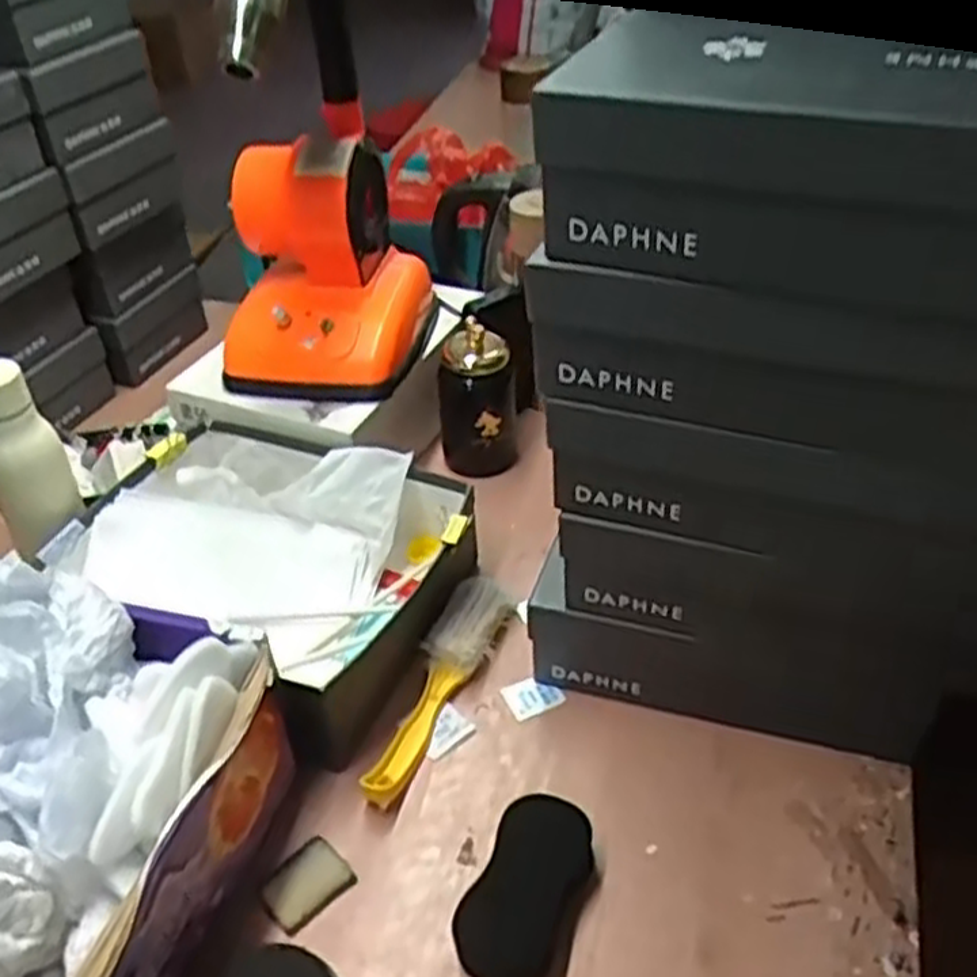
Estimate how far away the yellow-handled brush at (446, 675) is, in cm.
78.9
